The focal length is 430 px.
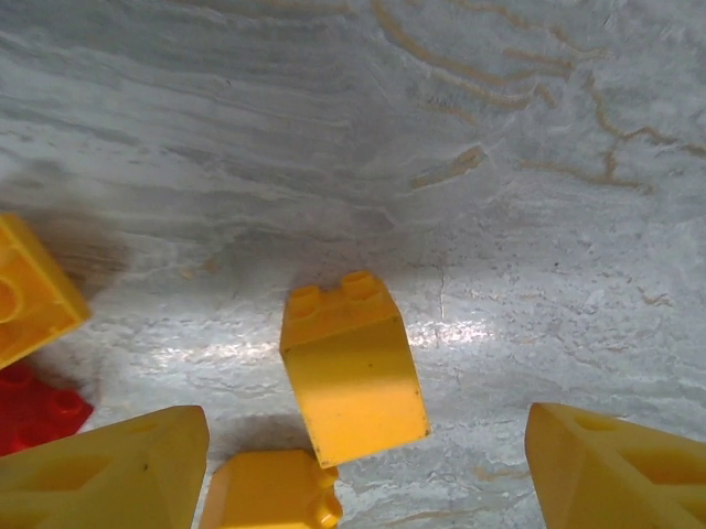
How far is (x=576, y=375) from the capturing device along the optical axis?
0.512 feet

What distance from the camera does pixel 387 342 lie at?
10.7cm

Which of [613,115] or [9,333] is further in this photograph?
[613,115]

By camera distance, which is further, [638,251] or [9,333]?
[638,251]

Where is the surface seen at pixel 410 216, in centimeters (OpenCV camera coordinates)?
(1.6, -1.5, 13.3)

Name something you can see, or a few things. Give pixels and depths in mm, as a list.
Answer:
- table (441, 166): 130 mm

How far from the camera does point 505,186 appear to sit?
13.4 cm

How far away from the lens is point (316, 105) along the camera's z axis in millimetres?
121

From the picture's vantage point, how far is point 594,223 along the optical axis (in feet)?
0.46

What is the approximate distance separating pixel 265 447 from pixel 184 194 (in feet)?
0.29

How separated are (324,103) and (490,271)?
7.4 cm

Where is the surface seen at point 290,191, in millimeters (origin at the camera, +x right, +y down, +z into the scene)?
(-20, -22, 127)

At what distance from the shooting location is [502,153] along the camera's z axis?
0.430 ft

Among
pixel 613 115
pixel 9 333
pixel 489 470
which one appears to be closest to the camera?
pixel 9 333

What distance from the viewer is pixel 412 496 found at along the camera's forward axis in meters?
0.16

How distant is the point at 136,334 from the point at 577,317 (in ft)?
0.48

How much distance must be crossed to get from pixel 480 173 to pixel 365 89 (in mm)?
43

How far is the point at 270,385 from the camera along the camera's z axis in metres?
0.14
